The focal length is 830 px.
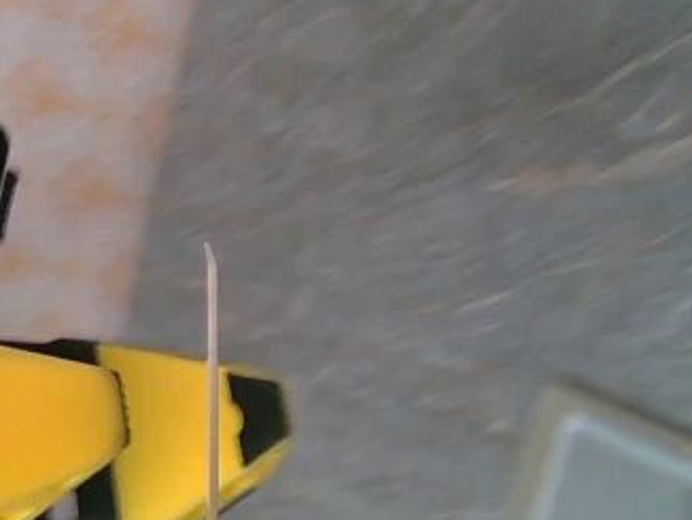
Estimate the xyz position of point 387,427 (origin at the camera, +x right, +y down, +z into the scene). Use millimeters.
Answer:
(19, 81, 403)

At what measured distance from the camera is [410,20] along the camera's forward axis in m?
0.44

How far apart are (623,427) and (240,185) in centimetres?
31.4

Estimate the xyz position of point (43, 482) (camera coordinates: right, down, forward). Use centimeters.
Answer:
(-4.9, 3.6, 12.8)

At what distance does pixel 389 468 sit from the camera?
397 millimetres

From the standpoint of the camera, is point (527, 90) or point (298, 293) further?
point (298, 293)

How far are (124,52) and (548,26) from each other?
0.44 metres

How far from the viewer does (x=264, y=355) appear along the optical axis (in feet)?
1.63

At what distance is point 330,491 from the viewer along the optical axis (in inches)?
16.88

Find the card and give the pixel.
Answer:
(213,400)

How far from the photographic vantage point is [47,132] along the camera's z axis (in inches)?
26.40

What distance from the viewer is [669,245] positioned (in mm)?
306

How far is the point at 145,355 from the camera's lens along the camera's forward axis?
22.0cm

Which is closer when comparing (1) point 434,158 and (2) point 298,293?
(1) point 434,158

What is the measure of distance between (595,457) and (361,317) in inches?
6.06

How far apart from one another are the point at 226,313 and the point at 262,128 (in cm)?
12.2

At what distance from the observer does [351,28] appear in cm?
47.6

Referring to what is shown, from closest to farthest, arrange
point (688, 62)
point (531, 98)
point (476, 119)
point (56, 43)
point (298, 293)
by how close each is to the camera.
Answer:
point (688, 62) < point (531, 98) < point (476, 119) < point (298, 293) < point (56, 43)
